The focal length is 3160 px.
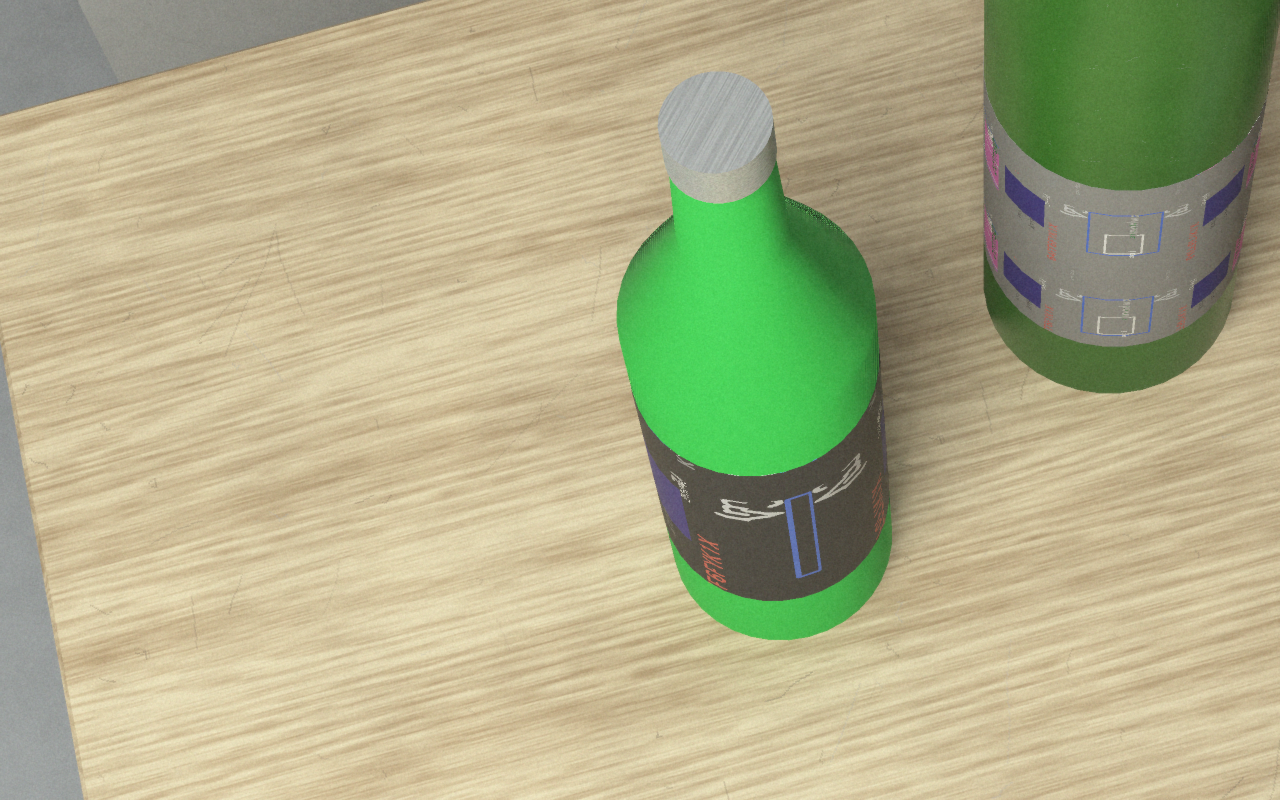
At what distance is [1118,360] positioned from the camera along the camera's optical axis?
3.527 feet

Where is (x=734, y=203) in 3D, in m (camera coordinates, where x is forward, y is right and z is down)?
(0.829, 0.025, -0.052)

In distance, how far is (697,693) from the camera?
107.2cm

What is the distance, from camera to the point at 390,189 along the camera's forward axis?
1.161 metres

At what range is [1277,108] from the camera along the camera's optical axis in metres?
1.139

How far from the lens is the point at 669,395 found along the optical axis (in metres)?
0.909

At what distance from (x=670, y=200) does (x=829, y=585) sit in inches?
7.08

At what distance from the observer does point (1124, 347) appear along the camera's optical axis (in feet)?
3.495

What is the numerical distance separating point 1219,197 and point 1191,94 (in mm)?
83

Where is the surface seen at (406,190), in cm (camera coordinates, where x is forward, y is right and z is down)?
(116.0, -8.6, -7.7)

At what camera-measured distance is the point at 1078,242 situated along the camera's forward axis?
999mm

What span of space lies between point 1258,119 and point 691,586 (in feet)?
0.824

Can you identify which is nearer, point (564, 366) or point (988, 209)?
point (988, 209)

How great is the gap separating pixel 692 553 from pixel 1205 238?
0.635 ft

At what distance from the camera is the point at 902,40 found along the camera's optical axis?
1.165m

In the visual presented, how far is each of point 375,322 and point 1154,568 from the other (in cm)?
29.1

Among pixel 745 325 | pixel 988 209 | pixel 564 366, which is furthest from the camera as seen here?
pixel 564 366

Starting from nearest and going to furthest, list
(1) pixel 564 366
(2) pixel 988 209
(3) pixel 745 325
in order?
(3) pixel 745 325 < (2) pixel 988 209 < (1) pixel 564 366

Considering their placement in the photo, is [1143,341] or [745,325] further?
[1143,341]

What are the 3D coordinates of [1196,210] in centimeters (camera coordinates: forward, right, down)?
(98.3, 17.3, -5.9)

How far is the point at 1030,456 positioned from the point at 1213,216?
134mm

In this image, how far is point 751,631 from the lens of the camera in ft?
3.521
